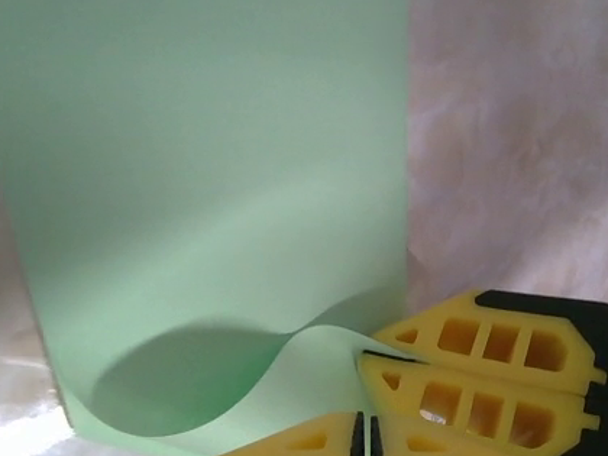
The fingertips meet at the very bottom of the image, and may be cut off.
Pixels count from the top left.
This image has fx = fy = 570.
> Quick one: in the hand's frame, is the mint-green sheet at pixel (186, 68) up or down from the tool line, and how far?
51 millimeters up
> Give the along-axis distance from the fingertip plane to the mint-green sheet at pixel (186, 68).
~50 millimeters
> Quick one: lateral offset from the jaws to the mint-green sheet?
38 millimeters left
